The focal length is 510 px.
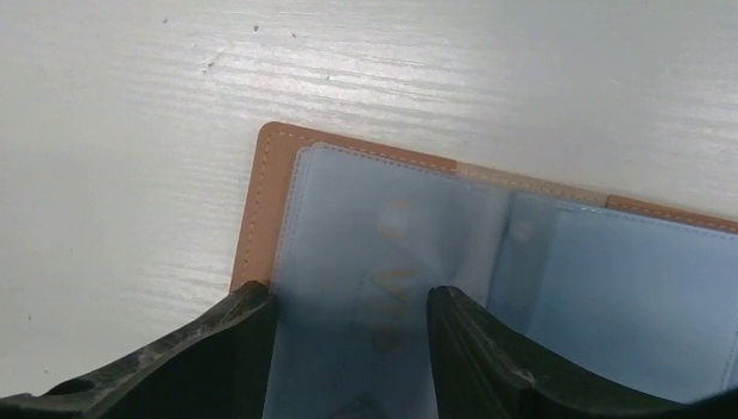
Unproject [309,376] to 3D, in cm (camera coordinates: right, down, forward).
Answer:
(-1.9, 5.2, 15.7)

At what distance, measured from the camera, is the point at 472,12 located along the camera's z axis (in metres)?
0.149

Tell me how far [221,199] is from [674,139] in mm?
133

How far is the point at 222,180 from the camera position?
157mm

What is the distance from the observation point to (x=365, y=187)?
153 millimetres

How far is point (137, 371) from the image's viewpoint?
80mm

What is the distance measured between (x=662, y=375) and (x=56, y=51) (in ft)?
0.680

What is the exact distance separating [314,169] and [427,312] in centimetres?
5.5

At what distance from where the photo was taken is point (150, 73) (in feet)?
0.515

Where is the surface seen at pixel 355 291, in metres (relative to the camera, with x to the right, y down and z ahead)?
(-0.004, 0.025, 0.154)

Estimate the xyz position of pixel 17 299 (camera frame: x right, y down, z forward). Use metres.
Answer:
(-0.117, 0.030, 0.166)

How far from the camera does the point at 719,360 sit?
5.72 inches

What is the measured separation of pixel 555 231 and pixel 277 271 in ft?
0.274

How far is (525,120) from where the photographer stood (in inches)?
5.87

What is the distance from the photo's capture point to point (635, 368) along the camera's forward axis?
0.148 meters

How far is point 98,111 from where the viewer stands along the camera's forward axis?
159 millimetres

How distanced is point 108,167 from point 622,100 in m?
0.155

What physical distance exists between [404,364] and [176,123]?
10.2cm
